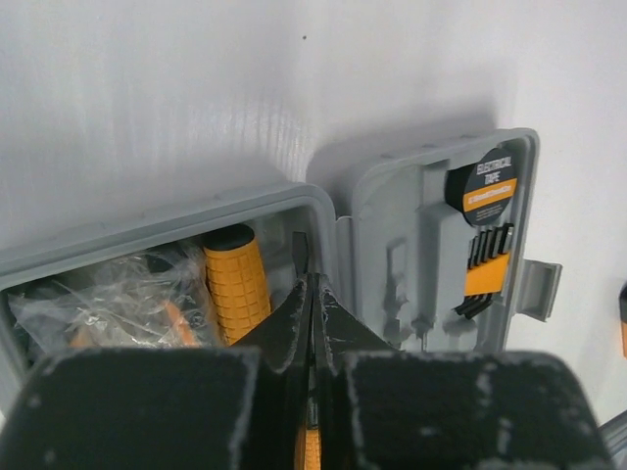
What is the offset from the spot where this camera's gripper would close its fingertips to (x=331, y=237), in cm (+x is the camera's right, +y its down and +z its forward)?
(0.8, -1.1, 1.5)

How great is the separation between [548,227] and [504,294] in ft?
0.25

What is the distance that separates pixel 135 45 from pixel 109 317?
9.2 cm

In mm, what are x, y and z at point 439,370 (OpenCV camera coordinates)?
(10, 12, 29)

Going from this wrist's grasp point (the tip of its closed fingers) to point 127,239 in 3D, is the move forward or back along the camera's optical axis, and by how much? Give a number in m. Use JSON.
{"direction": "back", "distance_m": 0.026}

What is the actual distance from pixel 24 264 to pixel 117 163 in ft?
0.14

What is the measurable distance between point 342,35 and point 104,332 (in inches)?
5.82

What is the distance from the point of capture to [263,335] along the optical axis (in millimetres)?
83

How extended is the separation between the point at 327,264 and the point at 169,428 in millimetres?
142

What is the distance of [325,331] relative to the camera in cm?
8.6

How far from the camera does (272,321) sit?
0.09m

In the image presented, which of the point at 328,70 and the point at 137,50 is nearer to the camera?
the point at 137,50

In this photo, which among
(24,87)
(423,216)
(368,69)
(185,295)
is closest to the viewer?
(24,87)

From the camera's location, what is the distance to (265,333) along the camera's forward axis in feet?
0.28

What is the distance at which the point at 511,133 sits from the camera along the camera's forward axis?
0.21 meters

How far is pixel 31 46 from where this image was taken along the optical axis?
0.11 meters

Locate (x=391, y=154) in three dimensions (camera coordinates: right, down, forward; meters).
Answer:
(0.037, -0.033, 0.183)

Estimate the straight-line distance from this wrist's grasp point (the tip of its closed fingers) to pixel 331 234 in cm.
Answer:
2.1

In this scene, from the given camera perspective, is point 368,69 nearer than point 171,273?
No

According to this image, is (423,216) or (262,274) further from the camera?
(423,216)

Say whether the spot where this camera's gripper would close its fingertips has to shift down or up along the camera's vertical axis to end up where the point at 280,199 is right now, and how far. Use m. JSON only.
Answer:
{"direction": "up", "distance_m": 0.027}

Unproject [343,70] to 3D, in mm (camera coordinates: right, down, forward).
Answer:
(12, -66, 163)

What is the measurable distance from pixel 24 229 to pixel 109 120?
46 millimetres

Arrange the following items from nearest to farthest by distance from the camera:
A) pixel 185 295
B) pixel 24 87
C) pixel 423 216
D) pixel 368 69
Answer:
pixel 24 87 → pixel 185 295 → pixel 368 69 → pixel 423 216

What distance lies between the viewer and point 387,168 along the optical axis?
0.571 ft

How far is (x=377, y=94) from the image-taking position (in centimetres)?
17.6

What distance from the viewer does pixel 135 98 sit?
0.13m
